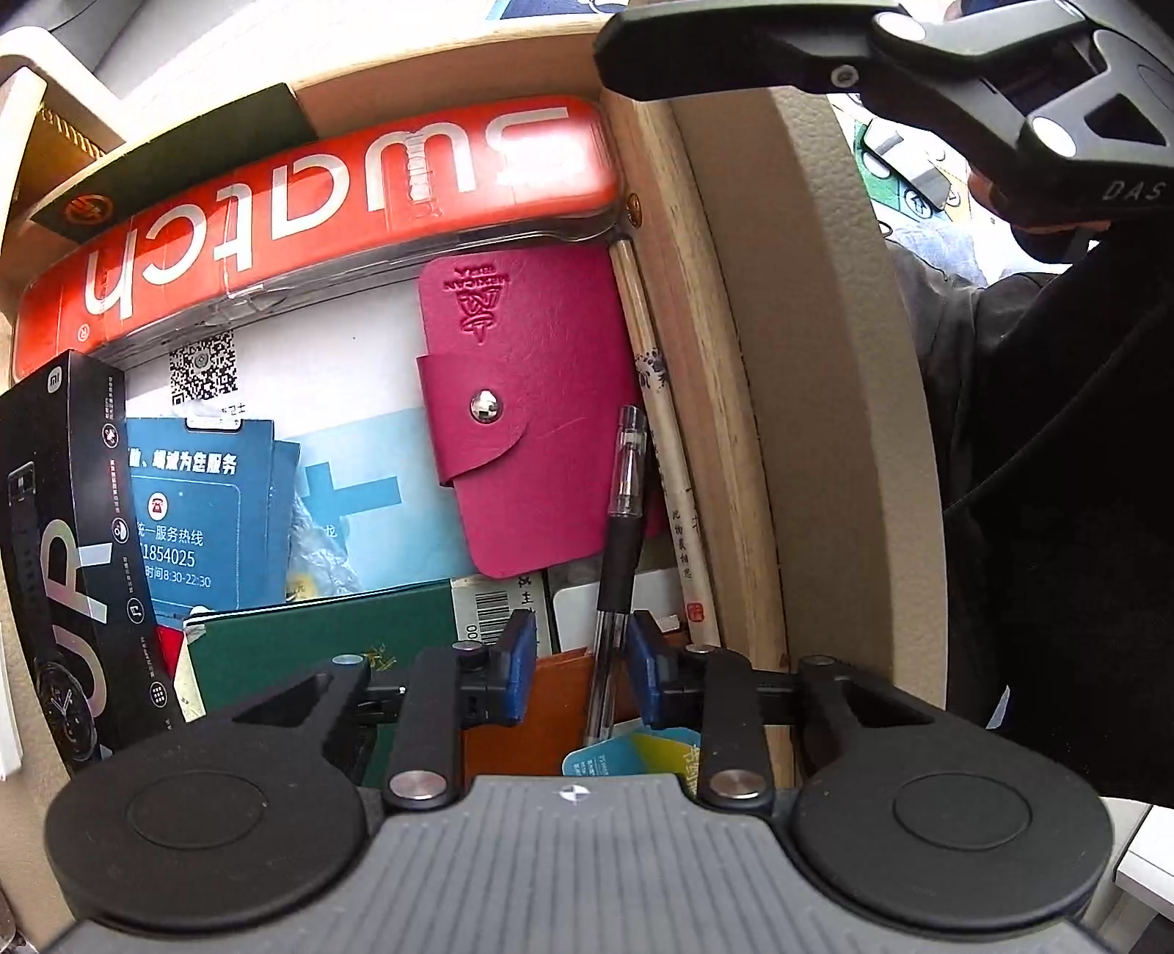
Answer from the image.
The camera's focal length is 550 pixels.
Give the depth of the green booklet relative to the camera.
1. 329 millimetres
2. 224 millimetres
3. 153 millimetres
3.
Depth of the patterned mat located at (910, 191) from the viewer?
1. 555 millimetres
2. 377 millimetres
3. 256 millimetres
1.
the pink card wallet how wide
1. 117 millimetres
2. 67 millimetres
2.
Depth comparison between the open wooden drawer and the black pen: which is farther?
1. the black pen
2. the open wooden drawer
1.
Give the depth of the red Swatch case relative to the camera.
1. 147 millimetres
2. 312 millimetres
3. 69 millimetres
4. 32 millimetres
1.
